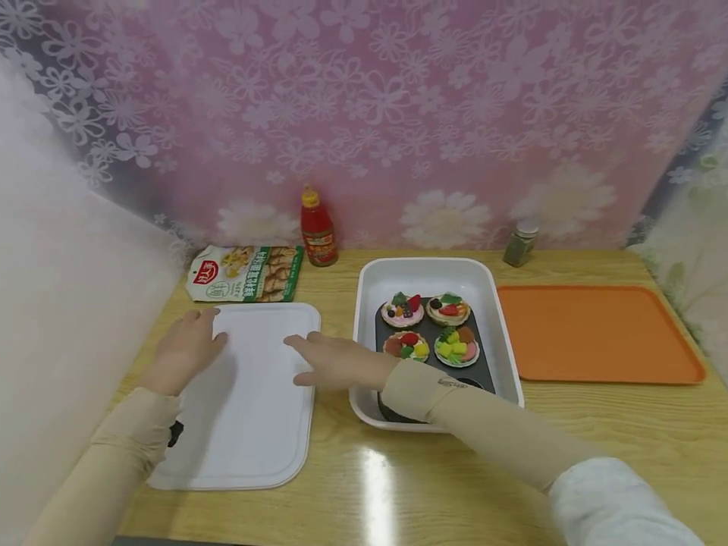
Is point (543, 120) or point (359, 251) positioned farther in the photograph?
point (359, 251)

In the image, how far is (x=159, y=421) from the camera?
42.4cm

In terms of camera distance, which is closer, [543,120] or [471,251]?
[543,120]

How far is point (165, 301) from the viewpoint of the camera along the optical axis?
2.509 ft

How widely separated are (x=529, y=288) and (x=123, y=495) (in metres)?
0.74

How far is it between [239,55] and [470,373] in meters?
0.61

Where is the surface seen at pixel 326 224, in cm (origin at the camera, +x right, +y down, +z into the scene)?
(-7.4, -10.6, 72.5)

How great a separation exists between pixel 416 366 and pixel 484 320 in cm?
28.8

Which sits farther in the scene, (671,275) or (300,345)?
(671,275)

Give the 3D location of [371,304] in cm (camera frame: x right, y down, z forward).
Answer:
(1.5, 6.8, 70.7)

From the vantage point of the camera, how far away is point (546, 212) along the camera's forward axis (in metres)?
0.73

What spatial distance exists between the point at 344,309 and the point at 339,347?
0.722ft

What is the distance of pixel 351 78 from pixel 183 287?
58.0cm

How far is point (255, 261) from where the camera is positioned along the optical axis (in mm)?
838

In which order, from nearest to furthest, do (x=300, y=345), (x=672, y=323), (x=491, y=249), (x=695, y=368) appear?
(x=300, y=345)
(x=695, y=368)
(x=672, y=323)
(x=491, y=249)

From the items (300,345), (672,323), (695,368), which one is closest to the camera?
(300,345)

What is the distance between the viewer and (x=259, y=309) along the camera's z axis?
0.73 m

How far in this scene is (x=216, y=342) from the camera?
0.56m

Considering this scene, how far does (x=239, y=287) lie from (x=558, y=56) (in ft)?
2.30

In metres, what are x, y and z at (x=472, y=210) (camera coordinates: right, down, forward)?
(0.219, -0.141, 0.734)

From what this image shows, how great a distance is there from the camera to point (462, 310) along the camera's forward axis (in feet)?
2.10

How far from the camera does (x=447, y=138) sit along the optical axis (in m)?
0.59

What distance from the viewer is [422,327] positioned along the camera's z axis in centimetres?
64.5
